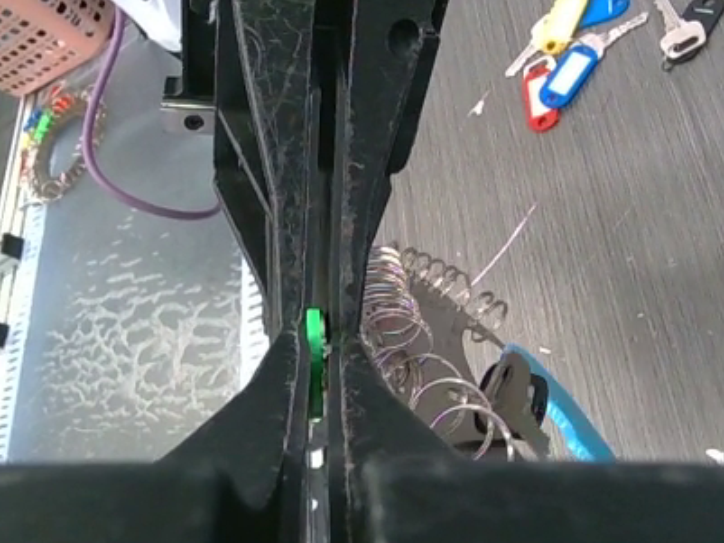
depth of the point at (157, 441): 0.595 m.
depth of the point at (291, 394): 0.108 m.
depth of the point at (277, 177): 0.160 m.
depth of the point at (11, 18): 0.835 m.
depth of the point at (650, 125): 0.435 m.
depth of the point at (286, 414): 0.098 m.
